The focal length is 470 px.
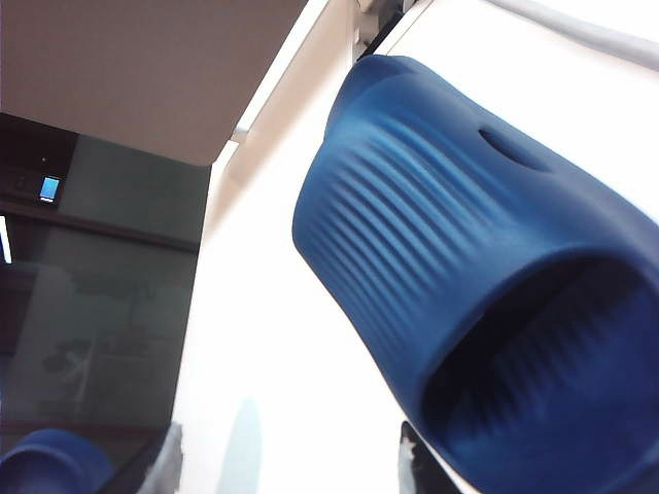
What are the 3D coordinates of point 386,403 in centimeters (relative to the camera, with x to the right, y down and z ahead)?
(2.7, 8.4, 24.9)

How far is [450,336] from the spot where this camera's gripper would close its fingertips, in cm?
6.7

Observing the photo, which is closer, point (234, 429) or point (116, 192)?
point (234, 429)

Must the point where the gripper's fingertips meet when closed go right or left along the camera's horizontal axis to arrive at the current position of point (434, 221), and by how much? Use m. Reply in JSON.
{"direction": "right", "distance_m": 0.041}

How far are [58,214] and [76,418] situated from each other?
1.10 metres

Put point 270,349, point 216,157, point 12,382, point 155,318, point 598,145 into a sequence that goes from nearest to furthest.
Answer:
1. point 598,145
2. point 270,349
3. point 216,157
4. point 12,382
5. point 155,318

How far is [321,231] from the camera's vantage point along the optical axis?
19.4 cm

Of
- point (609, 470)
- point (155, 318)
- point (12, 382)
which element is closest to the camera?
point (609, 470)

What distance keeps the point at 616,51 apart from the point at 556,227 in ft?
0.28

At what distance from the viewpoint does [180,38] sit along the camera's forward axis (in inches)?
20.03

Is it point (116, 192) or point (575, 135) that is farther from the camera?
point (116, 192)

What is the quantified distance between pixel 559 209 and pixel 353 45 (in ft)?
1.00

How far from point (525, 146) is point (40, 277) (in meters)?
2.82

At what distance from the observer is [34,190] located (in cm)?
262.9

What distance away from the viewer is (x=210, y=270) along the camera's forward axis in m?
0.70

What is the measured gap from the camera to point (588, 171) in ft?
0.56

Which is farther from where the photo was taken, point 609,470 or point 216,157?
point 216,157

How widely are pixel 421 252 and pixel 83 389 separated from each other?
271.1 centimetres

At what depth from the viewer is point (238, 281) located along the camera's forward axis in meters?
0.56

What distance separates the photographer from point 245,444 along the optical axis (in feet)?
1.38

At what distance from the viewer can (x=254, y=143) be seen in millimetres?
631

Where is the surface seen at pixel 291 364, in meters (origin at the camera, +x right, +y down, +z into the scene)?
(-0.034, 0.094, 0.368)

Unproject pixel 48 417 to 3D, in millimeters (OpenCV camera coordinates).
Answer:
(-1394, 836, 2284)

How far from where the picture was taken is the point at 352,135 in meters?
0.18

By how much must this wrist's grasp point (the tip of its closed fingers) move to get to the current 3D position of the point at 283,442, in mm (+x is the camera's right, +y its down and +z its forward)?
(-30, 110, 256)

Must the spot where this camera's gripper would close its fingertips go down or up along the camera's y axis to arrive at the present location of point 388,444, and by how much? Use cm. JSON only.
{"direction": "down", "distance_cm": 6.5}

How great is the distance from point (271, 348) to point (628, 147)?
324 millimetres
